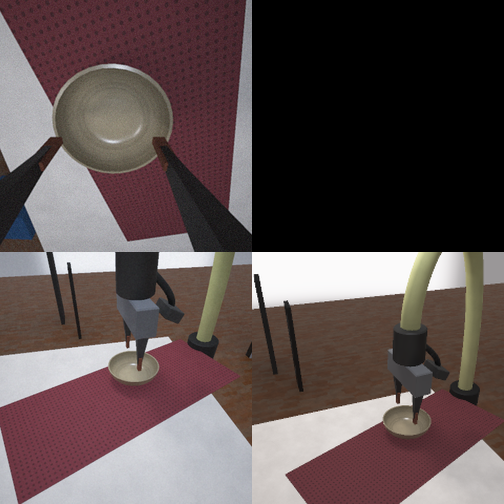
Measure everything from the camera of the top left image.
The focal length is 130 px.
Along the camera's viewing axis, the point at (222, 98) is 16.3 cm out.
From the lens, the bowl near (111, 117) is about 16.2 cm away.
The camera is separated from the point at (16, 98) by 15.0 cm.
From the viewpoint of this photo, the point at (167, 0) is 12.0 cm away.
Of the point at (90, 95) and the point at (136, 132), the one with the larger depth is the point at (136, 132).
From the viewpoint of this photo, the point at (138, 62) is 14.0 cm away.
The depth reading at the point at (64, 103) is 13.2 cm.
